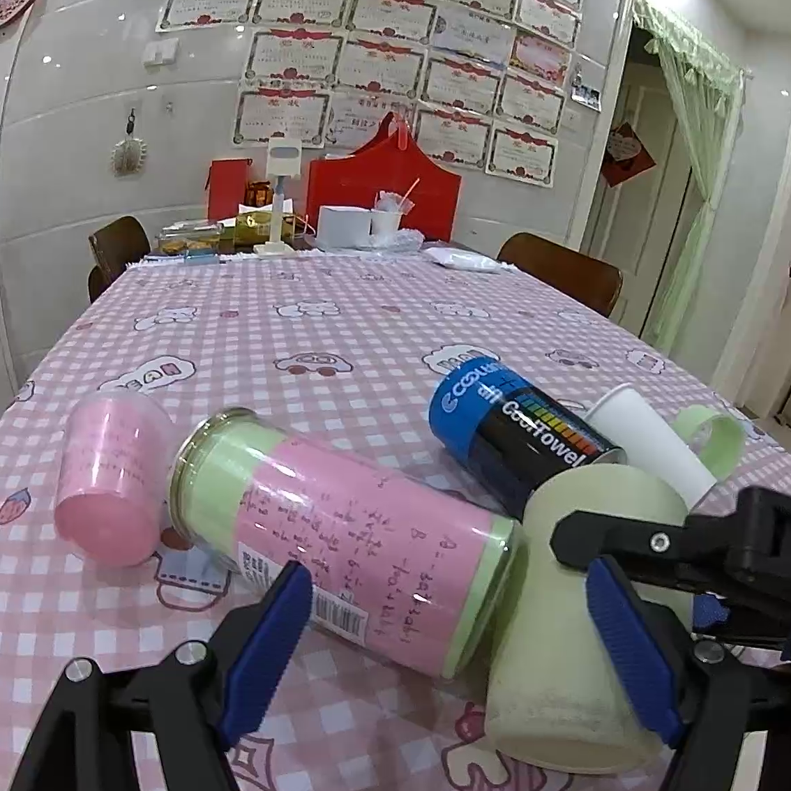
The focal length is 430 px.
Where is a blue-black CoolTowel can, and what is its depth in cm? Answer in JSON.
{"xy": [496, 423], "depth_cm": 23.2}
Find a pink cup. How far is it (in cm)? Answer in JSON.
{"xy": [120, 442], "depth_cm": 15.9}
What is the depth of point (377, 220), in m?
0.865
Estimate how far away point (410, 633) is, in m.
0.128
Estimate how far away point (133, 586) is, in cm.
15.4
